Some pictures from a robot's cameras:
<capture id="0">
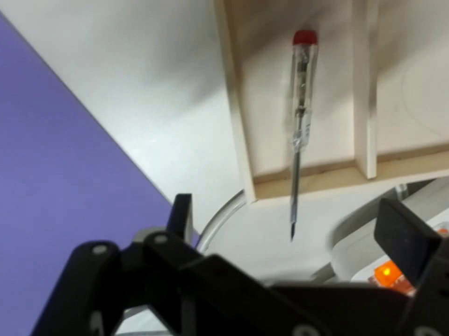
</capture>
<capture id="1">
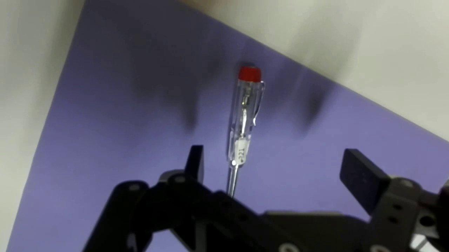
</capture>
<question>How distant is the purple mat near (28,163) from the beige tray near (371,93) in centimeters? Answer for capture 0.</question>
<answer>24</answer>
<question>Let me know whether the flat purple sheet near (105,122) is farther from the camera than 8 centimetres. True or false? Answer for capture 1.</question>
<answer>True.</answer>
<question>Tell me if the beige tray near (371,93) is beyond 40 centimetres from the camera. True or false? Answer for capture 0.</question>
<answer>False.</answer>
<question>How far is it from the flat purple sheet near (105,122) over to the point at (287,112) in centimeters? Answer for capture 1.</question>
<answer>14</answer>
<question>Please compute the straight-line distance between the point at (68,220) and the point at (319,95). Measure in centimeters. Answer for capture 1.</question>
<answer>22</answer>
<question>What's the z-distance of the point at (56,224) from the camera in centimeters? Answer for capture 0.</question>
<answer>27</answer>
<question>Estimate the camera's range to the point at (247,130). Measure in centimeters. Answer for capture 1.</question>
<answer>18</answer>
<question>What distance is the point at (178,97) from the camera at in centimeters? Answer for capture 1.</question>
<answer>18</answer>
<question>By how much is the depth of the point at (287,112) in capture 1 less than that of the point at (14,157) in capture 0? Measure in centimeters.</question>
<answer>5</answer>
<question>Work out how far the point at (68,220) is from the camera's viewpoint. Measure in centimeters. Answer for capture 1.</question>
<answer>20</answer>
